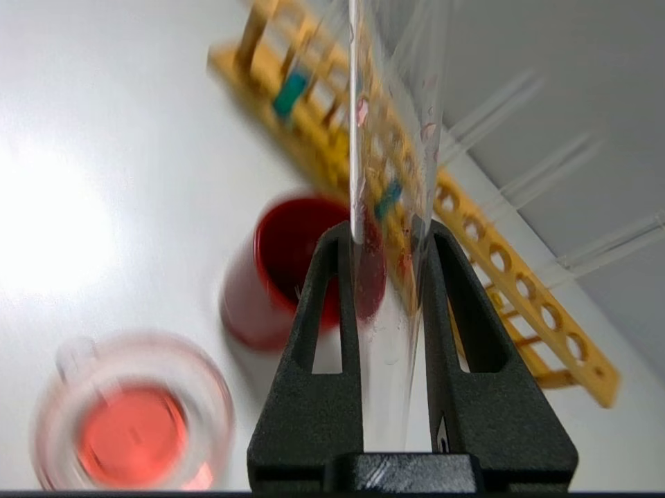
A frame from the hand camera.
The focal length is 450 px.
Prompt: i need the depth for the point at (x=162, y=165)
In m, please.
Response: About 0.331 m from the camera.

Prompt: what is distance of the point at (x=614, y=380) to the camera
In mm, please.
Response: The point at (x=614, y=380) sits about 330 mm away.

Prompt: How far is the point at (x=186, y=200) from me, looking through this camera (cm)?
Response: Close to 32.8 cm.

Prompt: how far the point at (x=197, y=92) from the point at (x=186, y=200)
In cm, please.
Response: Just about 10.6 cm.

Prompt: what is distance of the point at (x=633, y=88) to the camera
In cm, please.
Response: Depth: 39.5 cm.

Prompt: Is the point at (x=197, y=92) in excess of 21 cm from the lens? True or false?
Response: true

